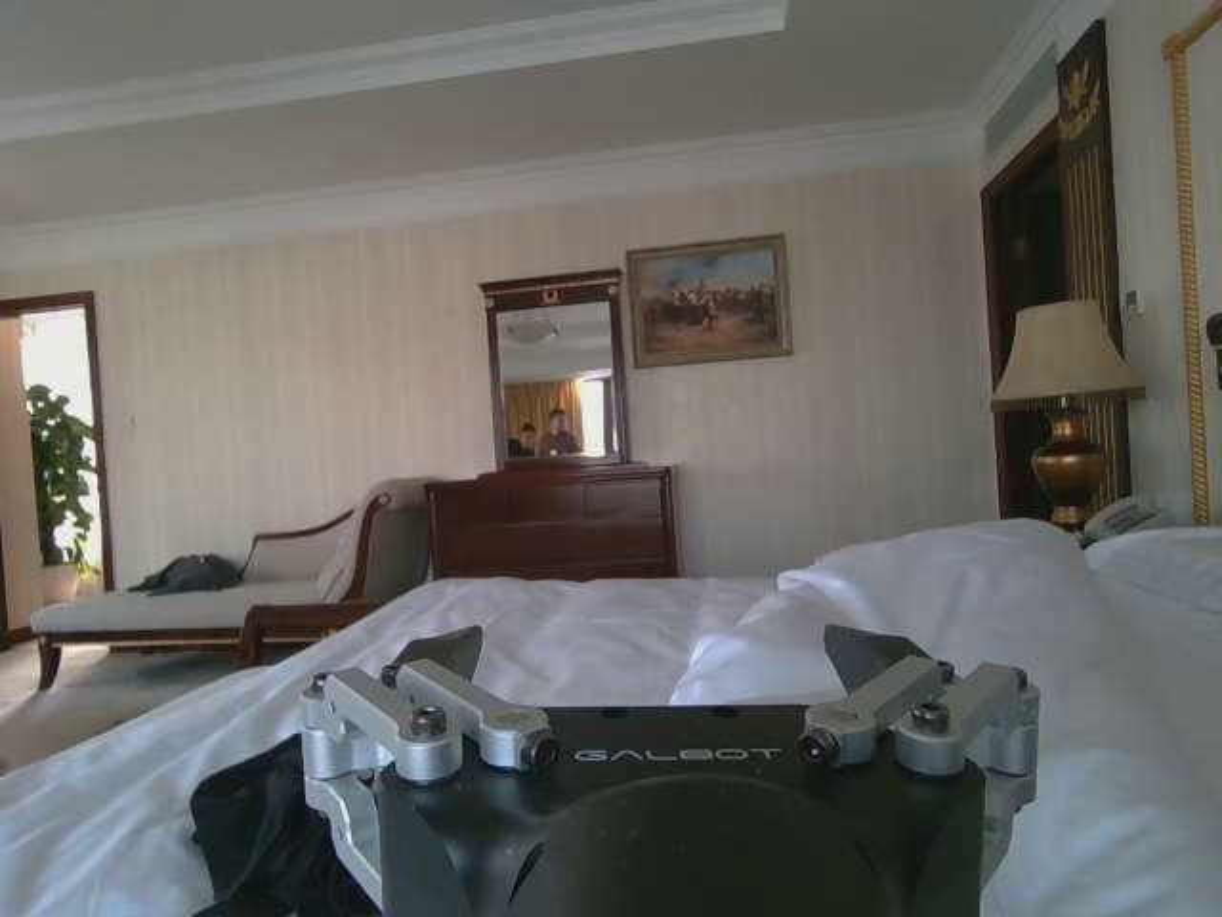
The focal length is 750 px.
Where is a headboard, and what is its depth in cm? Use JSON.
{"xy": [554, 520], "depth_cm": 344.1}
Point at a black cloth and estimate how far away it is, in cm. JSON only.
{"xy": [197, 572], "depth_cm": 382.6}
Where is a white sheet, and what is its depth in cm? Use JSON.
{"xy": [1117, 835], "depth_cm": 45.4}
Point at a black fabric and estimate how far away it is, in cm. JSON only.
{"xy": [270, 854], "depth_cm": 57.3}
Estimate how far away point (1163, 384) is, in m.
2.21
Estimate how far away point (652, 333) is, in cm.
382.1
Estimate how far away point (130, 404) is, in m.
4.25
